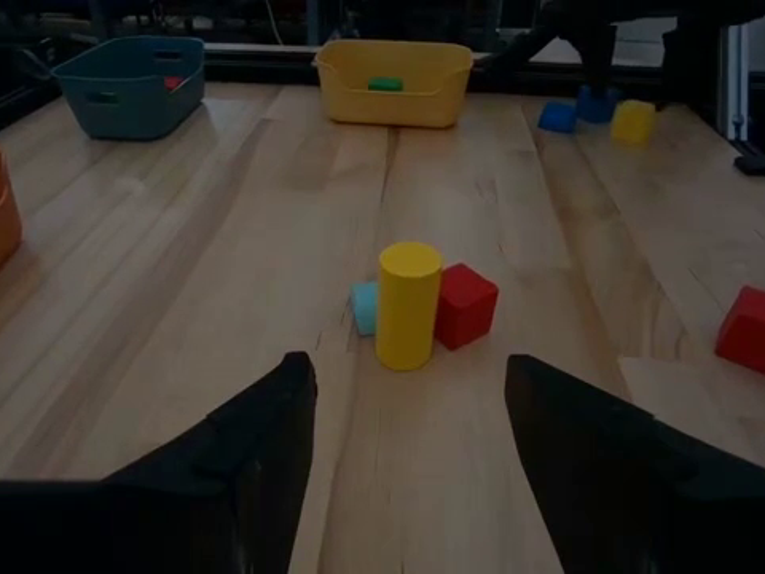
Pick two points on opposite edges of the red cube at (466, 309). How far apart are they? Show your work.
Physical size: about 4.0 cm
Endpoints: (461, 346), (472, 270)
Size in the image = sqrt((472 - 461)^2 + (346 - 270)^2) = 77 px
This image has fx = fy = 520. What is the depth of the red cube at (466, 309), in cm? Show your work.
Distance = focal length * physical size / size in the image = 520 * 4.0 / 77 = 27.0 cm
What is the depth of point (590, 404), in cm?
8.1
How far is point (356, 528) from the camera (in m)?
0.197
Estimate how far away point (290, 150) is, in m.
0.470
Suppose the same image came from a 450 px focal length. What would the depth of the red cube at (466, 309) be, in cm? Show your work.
Distance = focal length * physical size / size in the image = 450 * 4.0 / 77 = 23.4 cm
